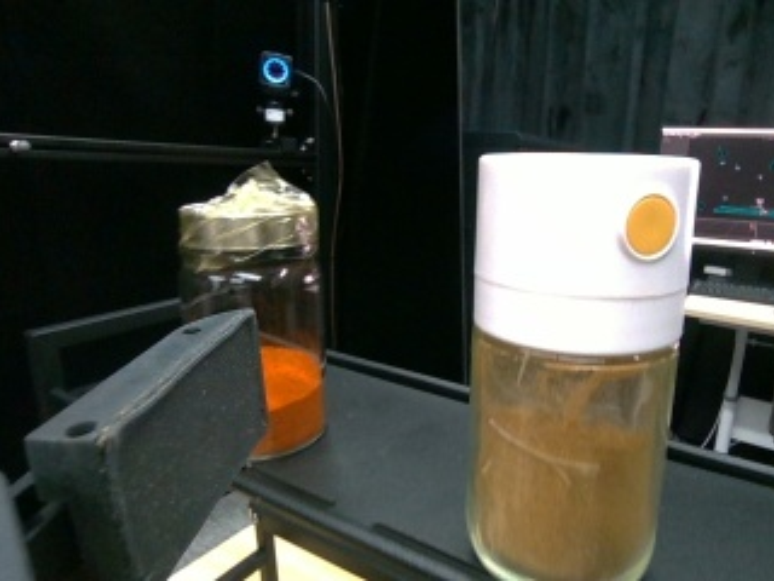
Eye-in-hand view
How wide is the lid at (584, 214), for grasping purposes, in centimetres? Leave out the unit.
5
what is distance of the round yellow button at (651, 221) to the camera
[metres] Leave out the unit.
0.12
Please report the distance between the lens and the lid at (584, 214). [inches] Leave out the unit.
5
